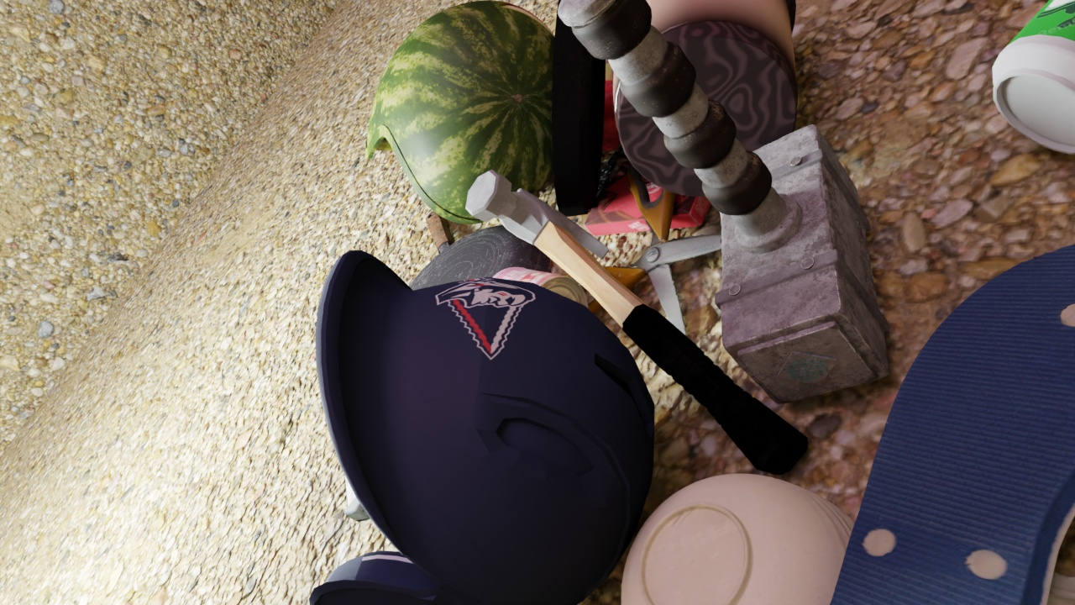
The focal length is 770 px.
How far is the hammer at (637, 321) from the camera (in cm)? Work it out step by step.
Opposite edges: (477, 177), (798, 461)
True size across the line of sight ~ 32.0 cm
Size in the image = sqrt((798 - 477)**2 + (461 - 177)**2) = 429 px
Depth = focal length * true size / size in the image = 770 * 32.0 / 429 = 57.4 cm
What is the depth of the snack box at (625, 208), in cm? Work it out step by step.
Opposite edges: (587, 214), (707, 214)
True size across the line of sight ~ 11.4 cm
Size in the image = 707 - 587 = 120 px
Depth = focal length * true size / size in the image = 770 * 11.4 / 120 = 73.2 cm
